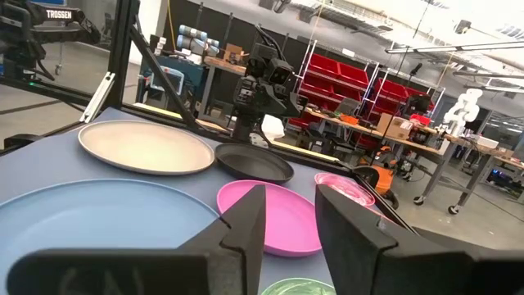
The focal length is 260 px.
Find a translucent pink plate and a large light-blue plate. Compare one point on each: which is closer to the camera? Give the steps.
Translucent pink plate: at (339, 183), depth ≈ 70.0 cm
Large light-blue plate: at (108, 213), depth ≈ 33.3 cm
Depths: 33.3 < 70.0
Closer to the camera: large light-blue plate
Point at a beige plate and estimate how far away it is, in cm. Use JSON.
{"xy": [148, 147], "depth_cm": 54.5}
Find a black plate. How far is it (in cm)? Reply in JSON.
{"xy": [248, 162], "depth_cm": 64.8}
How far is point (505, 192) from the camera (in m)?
5.121
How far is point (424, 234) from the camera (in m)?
2.546
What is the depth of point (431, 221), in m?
2.943
